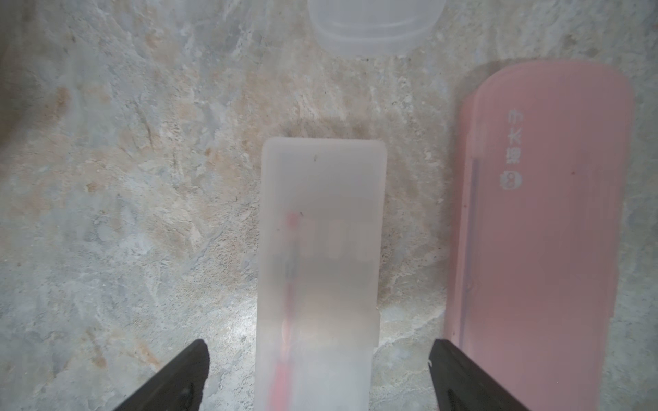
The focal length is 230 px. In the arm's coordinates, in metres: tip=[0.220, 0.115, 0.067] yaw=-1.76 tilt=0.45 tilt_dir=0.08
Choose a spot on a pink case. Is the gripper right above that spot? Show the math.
Pink case: pixel (540, 231)
Where the gripper would land: (331, 299)
Gap right in the image ≈ 0.116 m
Gap up in the image ≈ 0.043 m
Image right, in the arm's axes = (cos(yaw), sin(yaw)) = (cos(-1.76), sin(-1.76)) = (-0.188, -0.982)
Image up, in the arm's axes = (-sin(yaw), cos(yaw)) = (0.982, -0.188)
Move = gap right × image right + gap up × image up = 0.116 × (-0.188, -0.982) + 0.043 × (0.982, -0.188) = (0.020, -0.122) m
Target = tip + move = (0.220, 0.115) + (0.020, -0.122) = (0.240, -0.007) m
Length of the move = √(0.020² + (-0.122)²) = 0.124 m
Lined up (within 0.02 m)? 0.124 ≥ 0.02, so no
